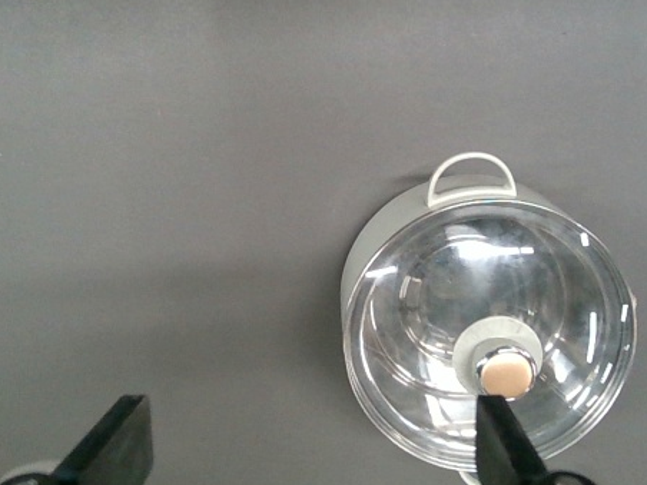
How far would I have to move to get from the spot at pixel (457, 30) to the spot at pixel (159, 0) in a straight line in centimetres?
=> 28.9
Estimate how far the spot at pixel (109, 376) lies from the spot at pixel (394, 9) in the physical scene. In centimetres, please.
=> 49.4
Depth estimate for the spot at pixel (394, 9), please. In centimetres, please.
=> 51.9
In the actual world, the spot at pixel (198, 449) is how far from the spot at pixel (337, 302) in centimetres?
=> 24.0
